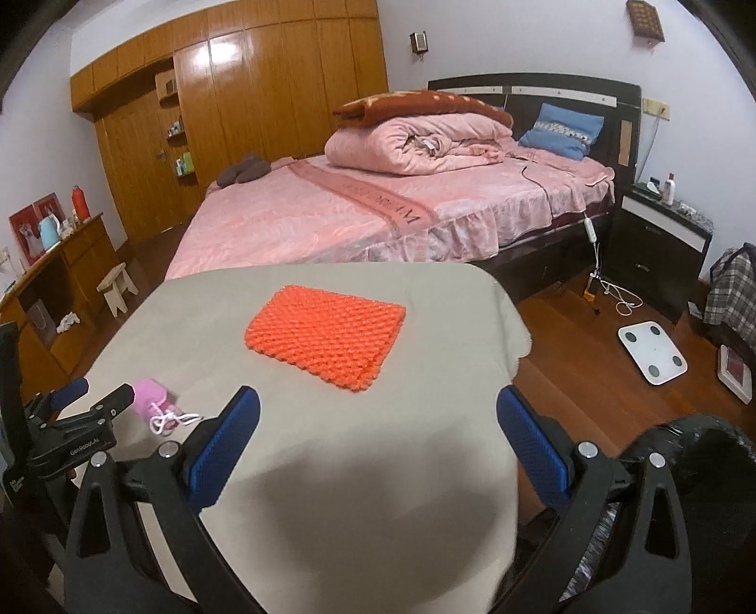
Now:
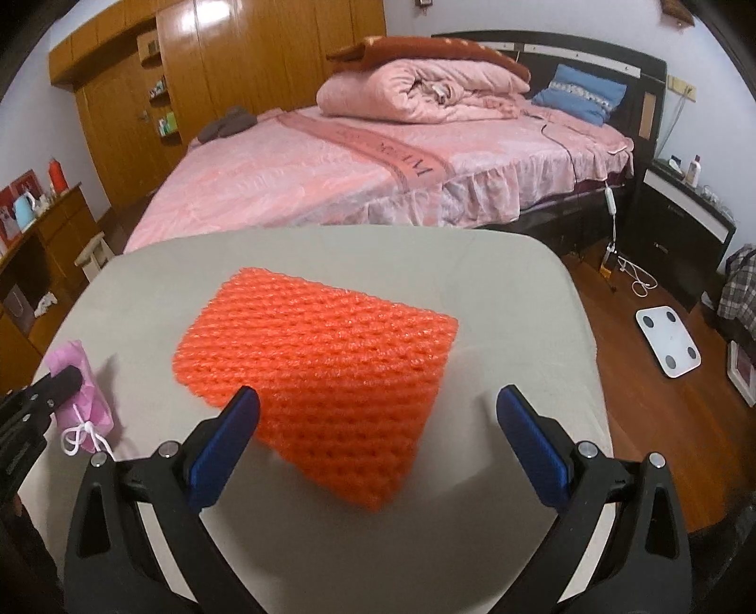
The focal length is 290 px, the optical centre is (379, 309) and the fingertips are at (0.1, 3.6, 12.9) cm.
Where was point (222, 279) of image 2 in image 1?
[269, 294]
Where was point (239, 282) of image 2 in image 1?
[285, 293]
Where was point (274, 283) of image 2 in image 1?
[307, 293]
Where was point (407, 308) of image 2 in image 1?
[379, 304]
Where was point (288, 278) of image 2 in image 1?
[315, 290]
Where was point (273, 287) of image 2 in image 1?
[307, 296]
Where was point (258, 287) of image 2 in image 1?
[298, 295]
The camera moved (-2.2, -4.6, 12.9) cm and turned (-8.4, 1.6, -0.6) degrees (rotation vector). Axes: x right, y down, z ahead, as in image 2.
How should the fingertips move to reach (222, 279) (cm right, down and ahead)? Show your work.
In image 1: (269, 294)
Lens distortion: too large to triangulate
Depth by eye ~ 21.0 cm
Right of the camera ~ -12.7 cm
Down from the camera ~ -2.5 cm
From the fingertips = (right, down, depth) - fingertips = (-12.7, -2.5, 21.0) - (0.1, 3.6, 12.9) = (-12.8, -6.1, 8.1) cm
Would closing now pinch that exact spot? no
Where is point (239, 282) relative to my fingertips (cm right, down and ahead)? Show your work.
In image 1: (285, 293)
Lens distortion: too large to triangulate
Depth by eye ~ 17.0 cm
Right of the camera ~ -9.0 cm
Down from the camera ~ -1.8 cm
From the fingertips = (right, down, depth) - fingertips = (-9.0, -1.8, 17.0) - (0.1, 3.6, 12.9) = (-9.1, -5.4, 4.1) cm
Would closing now pinch that exact spot? no
